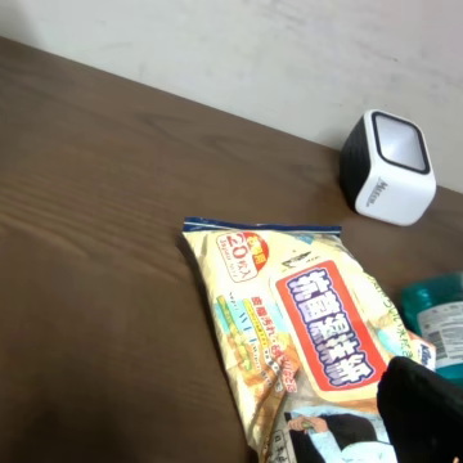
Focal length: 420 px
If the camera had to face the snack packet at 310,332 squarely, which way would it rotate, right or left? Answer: Right.
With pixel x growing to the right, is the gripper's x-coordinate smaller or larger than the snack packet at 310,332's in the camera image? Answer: Smaller.
